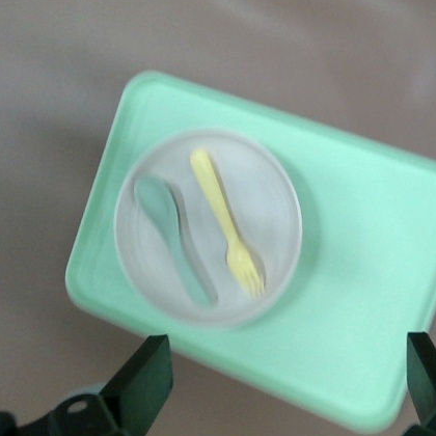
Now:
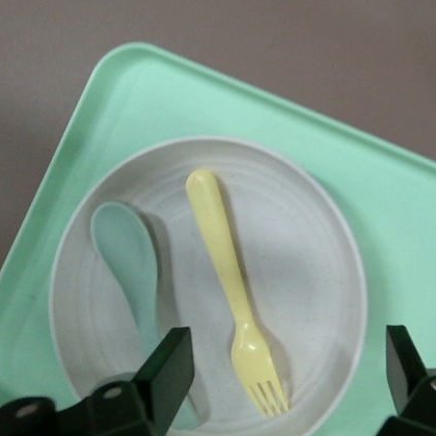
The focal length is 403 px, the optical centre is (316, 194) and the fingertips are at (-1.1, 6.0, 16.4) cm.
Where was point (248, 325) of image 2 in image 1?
[235, 242]
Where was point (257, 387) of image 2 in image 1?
[245, 280]
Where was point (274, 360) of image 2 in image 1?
[253, 262]
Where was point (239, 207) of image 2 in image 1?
[223, 171]
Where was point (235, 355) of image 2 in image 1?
[229, 262]
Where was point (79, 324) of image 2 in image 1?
[134, 253]
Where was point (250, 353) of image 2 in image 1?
[238, 259]
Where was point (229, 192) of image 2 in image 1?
[217, 163]
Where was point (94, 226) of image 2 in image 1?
[136, 192]
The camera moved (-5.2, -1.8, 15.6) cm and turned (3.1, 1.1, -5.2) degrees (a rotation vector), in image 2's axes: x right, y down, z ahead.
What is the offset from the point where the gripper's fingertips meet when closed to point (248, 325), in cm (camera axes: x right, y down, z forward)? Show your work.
In image 1: (235, 242)
Lens distortion: small
Corrected for the turn = (235, 242) rotated by (-3.1, -1.1, 5.2) degrees = (221, 256)
Disparity in y = 256 − 325 = -69 px
Pixels from centre = 256 − 194 = 62 px
Depth = (focal length × move down − pixels from centre × move ahead) ÷ disparity = (403 × (-1.8) − 62 × 15.6) ÷ (-69) = (-725.4 − 967.2) ÷ (-69) = -1692.6 ÷ (-69) = 24.5 cm
Right of the camera = (x − centre x) × depth ÷ focal length = (248 − 316) × 24.5 ÷ 403 = -4.1 cm
Down from the camera = (y − centre y) × depth ÷ focal length = (325 − 194) × 24.5 ÷ 403 = 8.0 cm
Offset = (right, down, depth) − fingertips = (-4.1, 8.0, 24.5) − (-1.1, 6.0, 16.4) = (-3.0, 2.0, 8.1) cm
Would closing now pinch that exact spot? no
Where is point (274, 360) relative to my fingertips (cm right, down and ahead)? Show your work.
In image 1: (253, 262)
Lens distortion: small
Corrected for the turn = (253, 262) rotated by (-3.1, -1.1, 5.2) degrees = (237, 278)
Disparity in y = 278 − 360 = -82 px
Pixels from centre = 278 − 194 = 84 px
Depth = (focal length × move down − pixels from centre × move ahead) ÷ disparity = (403 × (-1.8) − 84 × 15.6) ÷ (-82) = (-725.4 − 1310.4) ÷ (-82) = -2035.8 ÷ (-82) = 24.8 cm
Right of the camera = (x − centre x) × depth ÷ focal length = (274 − 316) × 24.8 ÷ 403 = -2.6 cm
Down from the camera = (y − centre y) × depth ÷ focal length = (360 − 194) × 24.8 ÷ 403 = 10.2 cm
Offset = (right, down, depth) − fingertips = (-2.6, 10.2, 24.8) − (-1.1, 6.0, 16.4) = (-1.5, 4.2, 8.4) cm
Would closing now pinch that exact spot? no
